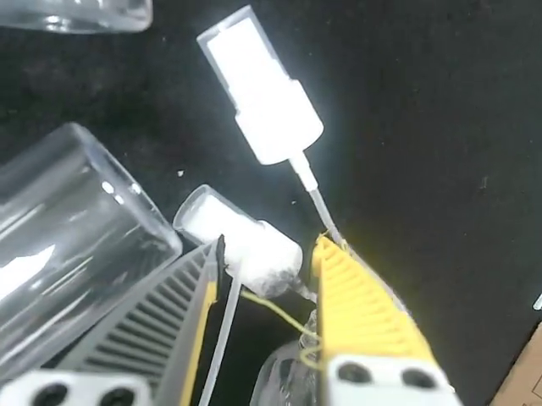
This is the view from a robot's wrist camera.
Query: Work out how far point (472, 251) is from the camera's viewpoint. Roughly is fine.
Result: 19 centimeters.
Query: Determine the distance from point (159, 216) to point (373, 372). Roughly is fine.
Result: 8 centimeters.
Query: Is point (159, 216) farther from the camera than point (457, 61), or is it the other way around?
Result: Point (457, 61).
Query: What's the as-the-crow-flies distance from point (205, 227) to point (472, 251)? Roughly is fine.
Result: 14 centimeters.
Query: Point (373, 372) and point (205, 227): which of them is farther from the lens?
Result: Point (205, 227).
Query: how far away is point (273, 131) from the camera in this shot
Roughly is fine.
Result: 11 centimeters.
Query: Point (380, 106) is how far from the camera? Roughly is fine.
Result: 15 centimeters.
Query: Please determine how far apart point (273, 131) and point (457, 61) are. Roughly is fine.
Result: 9 centimeters.
